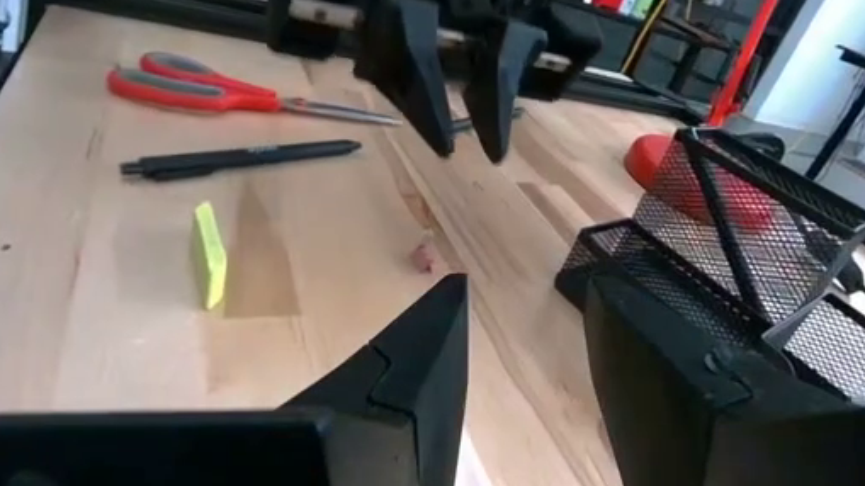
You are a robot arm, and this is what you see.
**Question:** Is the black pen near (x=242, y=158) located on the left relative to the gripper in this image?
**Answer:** yes

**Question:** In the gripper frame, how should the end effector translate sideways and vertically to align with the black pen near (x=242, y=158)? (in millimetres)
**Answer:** You'd move 149 millimeters to the left and 32 millimeters down.

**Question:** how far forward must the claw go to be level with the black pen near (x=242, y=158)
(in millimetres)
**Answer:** 208 millimeters along the approach axis.

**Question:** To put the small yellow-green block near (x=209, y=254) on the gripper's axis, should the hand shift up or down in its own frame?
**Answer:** It's down.

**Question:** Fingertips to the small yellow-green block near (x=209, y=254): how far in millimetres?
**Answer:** 165 millimeters.

